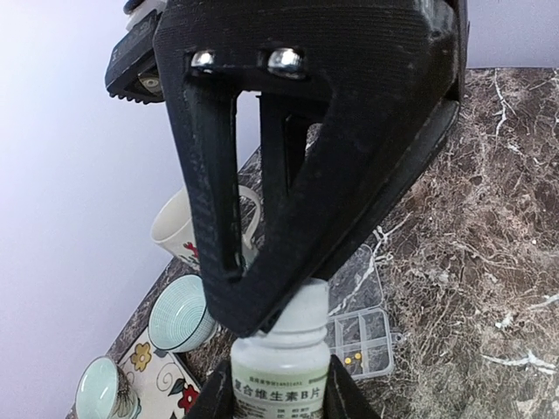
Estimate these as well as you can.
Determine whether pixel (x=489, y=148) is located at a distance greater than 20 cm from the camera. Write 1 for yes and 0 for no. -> 1
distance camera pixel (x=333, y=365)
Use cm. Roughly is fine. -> 8 cm
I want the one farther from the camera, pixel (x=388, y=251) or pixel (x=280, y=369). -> pixel (x=388, y=251)
